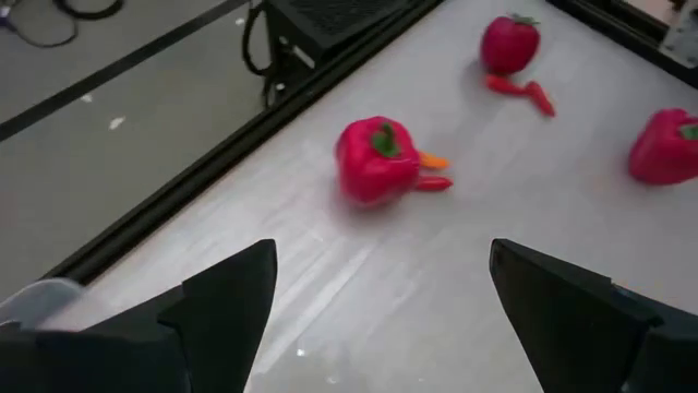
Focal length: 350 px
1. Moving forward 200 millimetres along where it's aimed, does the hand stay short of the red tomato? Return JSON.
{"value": true}
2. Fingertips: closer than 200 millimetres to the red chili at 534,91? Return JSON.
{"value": false}
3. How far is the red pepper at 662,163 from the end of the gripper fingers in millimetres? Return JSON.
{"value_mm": 415}
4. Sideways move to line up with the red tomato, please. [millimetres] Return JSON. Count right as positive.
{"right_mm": 176}
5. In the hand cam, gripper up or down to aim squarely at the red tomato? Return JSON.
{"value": "up"}
